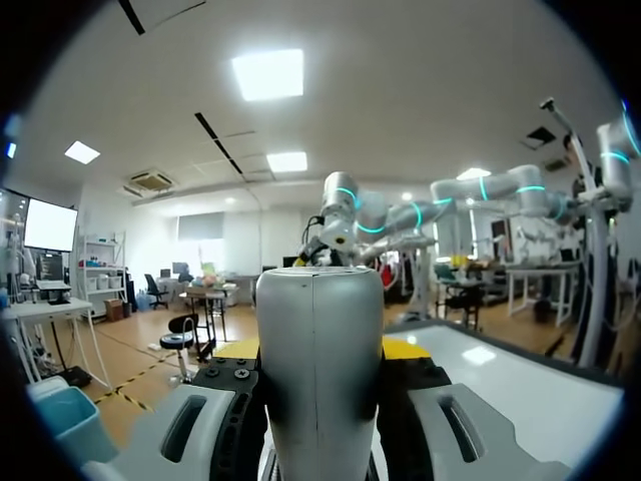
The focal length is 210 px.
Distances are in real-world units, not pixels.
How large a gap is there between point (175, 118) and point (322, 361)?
2676 mm

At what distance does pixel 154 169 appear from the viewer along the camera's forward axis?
246.4cm

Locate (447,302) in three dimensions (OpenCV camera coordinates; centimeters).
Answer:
(157.3, 70.2, 236.1)

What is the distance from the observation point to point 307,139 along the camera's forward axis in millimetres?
2587

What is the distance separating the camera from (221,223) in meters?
4.53

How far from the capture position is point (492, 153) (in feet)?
8.28

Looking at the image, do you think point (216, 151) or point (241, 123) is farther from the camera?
point (216, 151)

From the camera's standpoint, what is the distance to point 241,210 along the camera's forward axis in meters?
4.65

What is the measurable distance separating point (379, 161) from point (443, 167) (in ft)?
4.30

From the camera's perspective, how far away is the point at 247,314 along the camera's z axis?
401.5 cm

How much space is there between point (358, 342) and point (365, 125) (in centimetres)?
273.9

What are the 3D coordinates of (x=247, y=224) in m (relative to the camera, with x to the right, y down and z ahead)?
(-1.774, -0.523, 4.617)

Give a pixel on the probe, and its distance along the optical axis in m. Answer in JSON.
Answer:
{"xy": [318, 362], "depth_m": 0.066}

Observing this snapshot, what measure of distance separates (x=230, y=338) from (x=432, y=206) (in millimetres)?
2903

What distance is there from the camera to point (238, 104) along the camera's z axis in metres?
1.69

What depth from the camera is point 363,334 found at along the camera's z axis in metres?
0.07

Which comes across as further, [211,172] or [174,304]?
[174,304]

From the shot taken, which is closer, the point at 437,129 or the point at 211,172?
the point at 437,129
